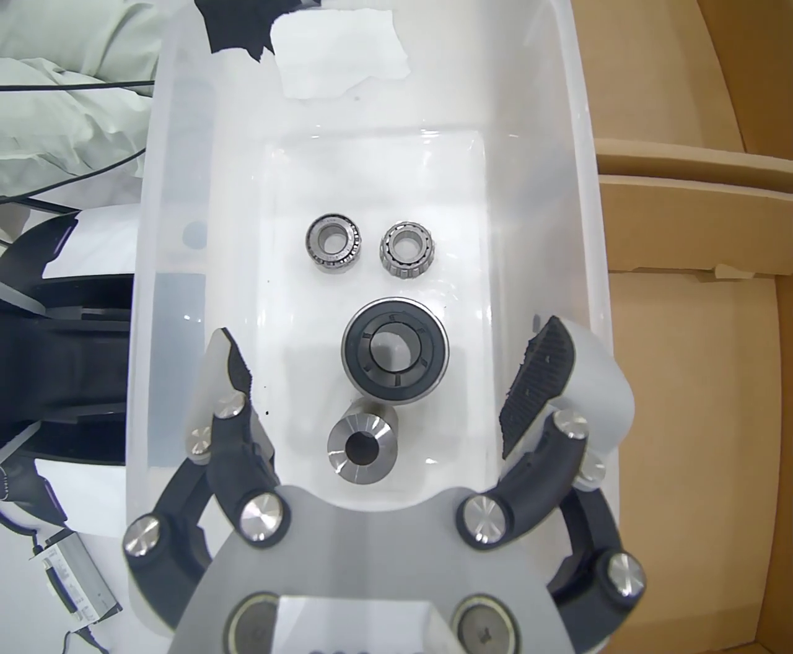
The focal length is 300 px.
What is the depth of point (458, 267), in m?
0.211
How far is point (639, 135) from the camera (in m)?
0.206
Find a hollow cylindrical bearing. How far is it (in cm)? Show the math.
Pixel: (403, 266)
Endpoints: (407, 222), (407, 278)
Size in pixels = 278 - 222 = 56 px
True size ≈ 3.8 cm
Depth = focal length · true size / size in pixels = 300 · 3.8 / 56 = 20.4 cm
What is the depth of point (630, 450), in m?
0.189
